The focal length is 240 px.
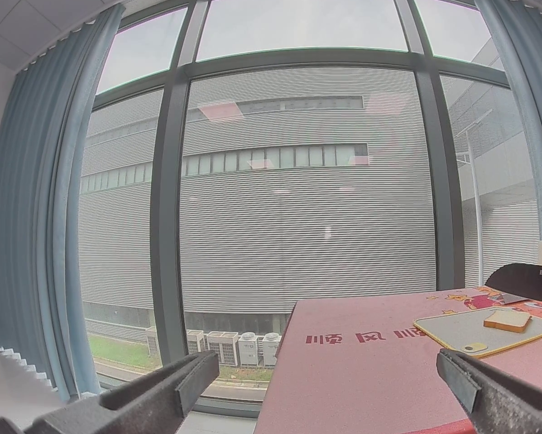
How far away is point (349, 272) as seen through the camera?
1.093 metres

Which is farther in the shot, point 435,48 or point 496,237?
point 435,48

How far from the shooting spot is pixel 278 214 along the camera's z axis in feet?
3.922

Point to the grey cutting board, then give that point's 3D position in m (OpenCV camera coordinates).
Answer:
[465,328], at (0.350, 0.203, 0.304)

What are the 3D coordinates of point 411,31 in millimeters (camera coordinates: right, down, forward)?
(803, -1199, 1088)

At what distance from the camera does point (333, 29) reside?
1281mm

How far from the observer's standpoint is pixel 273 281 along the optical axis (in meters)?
1.167

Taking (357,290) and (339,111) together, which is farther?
(339,111)

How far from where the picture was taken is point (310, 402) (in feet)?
0.679

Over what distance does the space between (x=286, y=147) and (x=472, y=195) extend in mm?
1032

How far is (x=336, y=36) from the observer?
126.9 centimetres

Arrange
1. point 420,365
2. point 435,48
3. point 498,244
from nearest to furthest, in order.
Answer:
1. point 420,365
2. point 498,244
3. point 435,48

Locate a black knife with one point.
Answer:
[539,282]

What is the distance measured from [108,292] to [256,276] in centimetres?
96.6

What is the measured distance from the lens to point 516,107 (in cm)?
92.3

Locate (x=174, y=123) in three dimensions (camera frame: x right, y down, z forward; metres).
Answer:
(-0.553, -0.523, 1.278)

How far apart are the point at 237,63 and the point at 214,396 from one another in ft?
6.376

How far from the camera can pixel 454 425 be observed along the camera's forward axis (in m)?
0.116

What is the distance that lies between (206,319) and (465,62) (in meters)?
2.222
